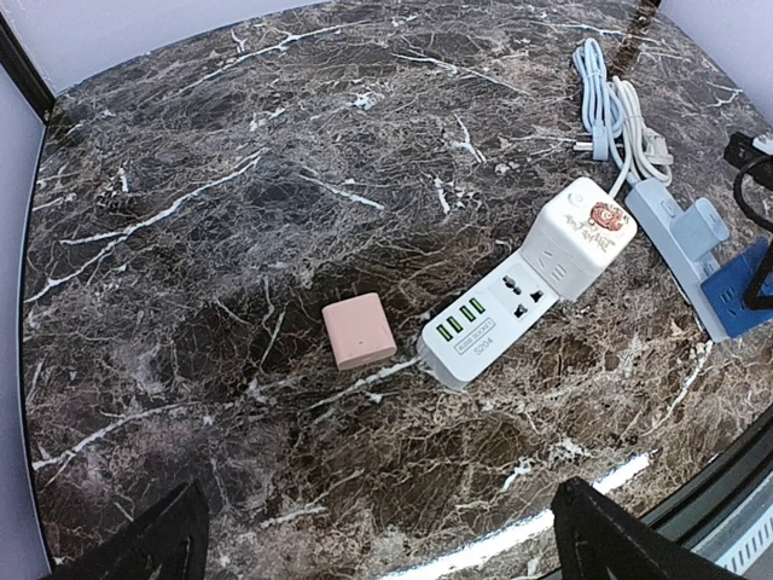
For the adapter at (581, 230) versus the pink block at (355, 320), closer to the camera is the adapter.
